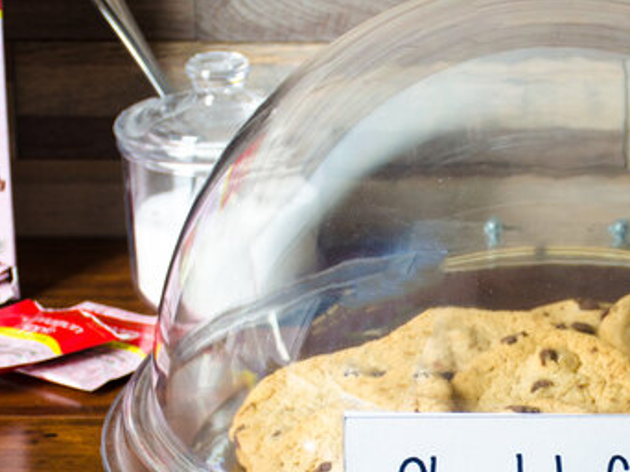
**Which sits in front relative to the camera, the glass jar lid at column 190, row 117 or the spot at pixel column 238, row 246?**
spot at pixel column 238, row 246

**What distance is the clear plastic dome cover at column 548, row 222 from the camera at (cm)?**
84.3

**Of the pile of cookies at column 562, row 378 and the spot at pixel column 45, row 161, which one is farther from the camera?**
spot at pixel column 45, row 161

**How far off is the spot at pixel column 72, row 220 from whoever took this picture (cm)?**
113.7

**From this vantage point, how far off is the spot at pixel column 350, row 205 (cm)?**
83.2

**How far do you reckon the glass jar lid at column 190, row 117 is from the pile of cookies at column 562, row 378 (cm)?**
28.6

